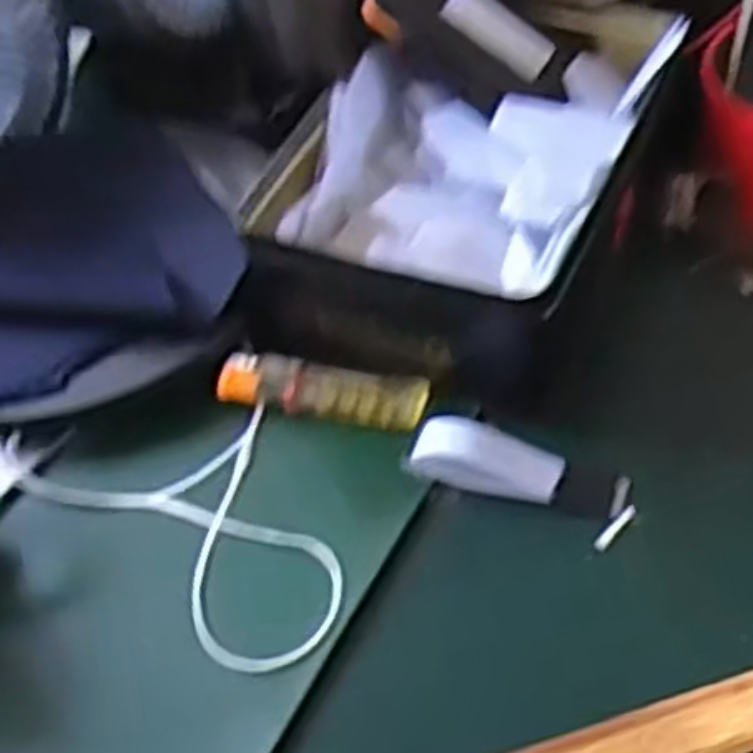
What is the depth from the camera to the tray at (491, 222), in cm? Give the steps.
Opposite edges: (244, 206), (635, 203)
Actual size across the view: about 18.4 cm
Apparent size = sqrt((635 - 244)^2 + (206 - 203)^2) = 391 px
Focal length: about 1060 px
Depth = focal length * actual size / apparent size = 1060 * 18.4 / 391 = 49.9 cm
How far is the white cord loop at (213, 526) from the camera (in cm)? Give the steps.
Opposite edges: (13, 433), (291, 666)
Actual size across the view: about 14.3 cm
Apparent size = sqrt((291 - 13)^2 + (666 - 433)^2) = 363 px
Depth = focal length * actual size / apparent size = 1060 * 14.3 / 363 = 41.8 cm
